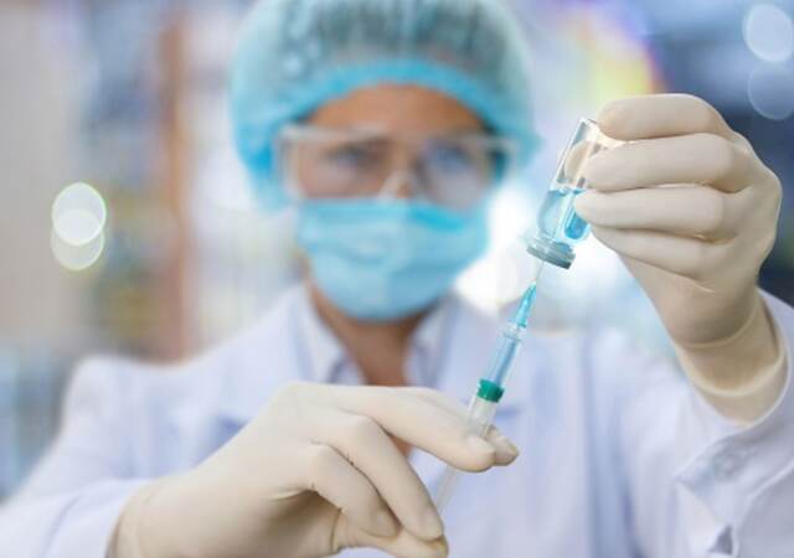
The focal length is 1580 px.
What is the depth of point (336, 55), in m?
1.024
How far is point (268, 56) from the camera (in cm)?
104.4
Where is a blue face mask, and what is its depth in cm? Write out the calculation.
Location: (387, 252)
Edge pixels: (308, 254), (481, 252)
Size in pixels = sqrt((481 - 308)**2 + (254 - 252)**2) = 173 px
Physical size ~ 11.3 cm
Depth = focal length * physical size / size in pixels = 1580 * 11.3 / 173 = 103.2 cm
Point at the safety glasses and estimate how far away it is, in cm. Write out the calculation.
Location: (393, 165)
Edge pixels: (279, 160), (512, 168)
Size in pixels = sqrt((512 - 279)**2 + (168 - 160)**2) = 233 px
Physical size ~ 15.2 cm
Depth = focal length * physical size / size in pixels = 1580 * 15.2 / 233 = 103.1 cm
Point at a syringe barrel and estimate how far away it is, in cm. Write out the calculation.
Location: (505, 355)
Edge pixels: (498, 399), (516, 325)
Size in pixels = sqrt((516 - 498)**2 + (399 - 325)**2) = 76 px
Physical size ~ 3.5 cm
Depth = focal length * physical size / size in pixels = 1580 * 3.5 / 76 = 72.8 cm
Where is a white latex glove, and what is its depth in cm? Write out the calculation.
Location: (690, 228)
Edge pixels: (640, 97), (759, 409)
Size in pixels = sqrt((759 - 640)**2 + (409 - 97)**2) = 334 px
Physical size ~ 15.3 cm
Depth = focal length * physical size / size in pixels = 1580 * 15.3 / 334 = 72.4 cm
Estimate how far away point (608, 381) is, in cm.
99.3
